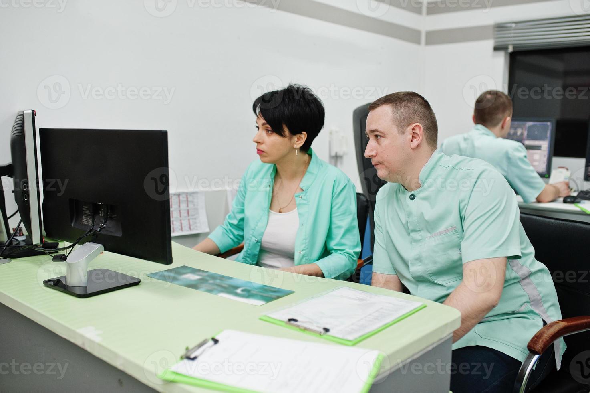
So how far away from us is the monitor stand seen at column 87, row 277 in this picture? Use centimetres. About 183.4 cm.
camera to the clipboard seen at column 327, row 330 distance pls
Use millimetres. That's 1519 mm.
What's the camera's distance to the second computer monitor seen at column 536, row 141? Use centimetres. It's roughly 373.4 cm from the lens.
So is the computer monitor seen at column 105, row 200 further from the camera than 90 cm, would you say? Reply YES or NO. YES.
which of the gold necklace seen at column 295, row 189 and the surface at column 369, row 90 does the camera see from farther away Farther: the surface at column 369, row 90
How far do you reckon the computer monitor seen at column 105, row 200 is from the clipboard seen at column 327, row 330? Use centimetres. Close to 66.1 cm.
